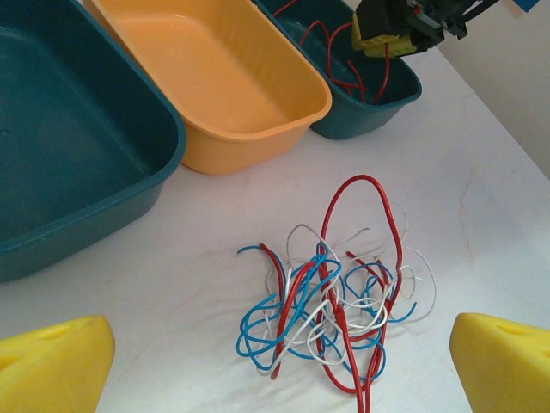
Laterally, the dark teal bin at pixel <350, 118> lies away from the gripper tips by seven centimetres right.
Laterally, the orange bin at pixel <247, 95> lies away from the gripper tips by four centimetres left.
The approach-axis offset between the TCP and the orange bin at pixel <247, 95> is thirty-two centimetres.
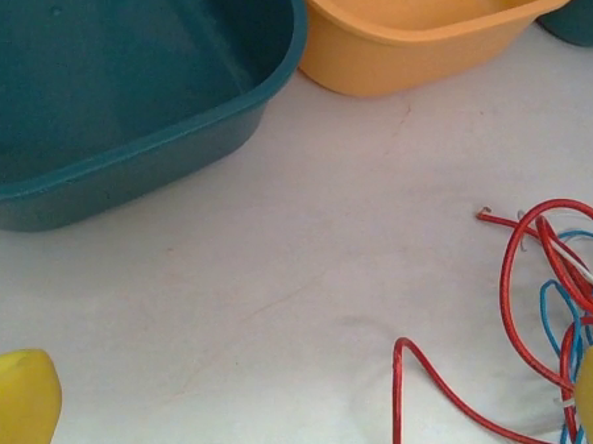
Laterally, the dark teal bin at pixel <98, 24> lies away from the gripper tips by eleven centimetres left.
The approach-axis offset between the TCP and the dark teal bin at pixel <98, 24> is twenty centimetres.
